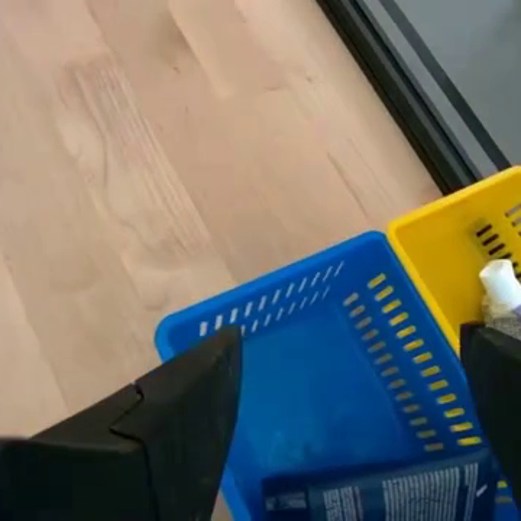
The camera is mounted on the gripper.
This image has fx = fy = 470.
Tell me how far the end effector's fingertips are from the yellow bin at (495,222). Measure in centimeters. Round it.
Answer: 21 cm
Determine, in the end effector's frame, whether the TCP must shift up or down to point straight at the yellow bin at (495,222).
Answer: down
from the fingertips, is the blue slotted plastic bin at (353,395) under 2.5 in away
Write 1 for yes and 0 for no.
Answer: 0
